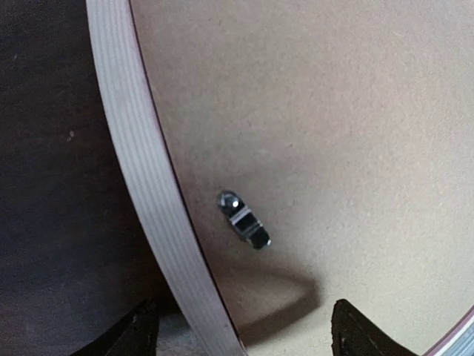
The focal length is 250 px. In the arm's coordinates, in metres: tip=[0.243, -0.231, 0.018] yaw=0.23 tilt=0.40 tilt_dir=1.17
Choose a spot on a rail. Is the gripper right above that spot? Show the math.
Rail: pixel (141, 170)
Going straight down, the gripper lands at: (240, 302)
Offset right in the picture ≈ -0.035 m
Offset up in the picture ≈ 0.058 m
Picture right, in the arm's axes = (cos(yaw), sin(yaw)) = (cos(0.23), sin(0.23)) = (0.974, 0.228)
Picture up, in the arm's axes = (-sin(yaw), cos(yaw)) = (-0.228, 0.974)
Move = offset right · picture right + offset up · picture up = -0.035 · (0.974, 0.228) + 0.058 · (-0.228, 0.974) = (-0.047, 0.049) m
Goal = tip + move = (0.243, -0.231) + (-0.047, 0.049) = (0.196, -0.182) m
Length of the move = √((-0.047)² + 0.049²) = 0.068 m
Lined up (within 0.02 m)? 0.068 ≥ 0.02, so no
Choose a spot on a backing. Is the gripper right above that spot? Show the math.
Backing: pixel (333, 133)
Going straight down, the gripper lands at: (240, 302)
Offset right in the picture ≈ 0.041 m
Offset up in the picture ≈ 0.074 m
Picture right, in the arm's axes = (cos(yaw), sin(yaw)) = (cos(0.23), sin(0.23)) = (0.974, 0.228)
Picture up, in the arm's axes = (-sin(yaw), cos(yaw)) = (-0.228, 0.974)
Move = offset right · picture right + offset up · picture up = 0.041 · (0.974, 0.228) + 0.074 · (-0.228, 0.974) = (0.023, 0.081) m
Goal = tip + move = (0.243, -0.231) + (0.023, 0.081) = (0.266, -0.150) m
Length of the move = √(0.023² + 0.081²) = 0.084 m
Lined up (within 0.02 m)? 0.084 ≥ 0.02, so no
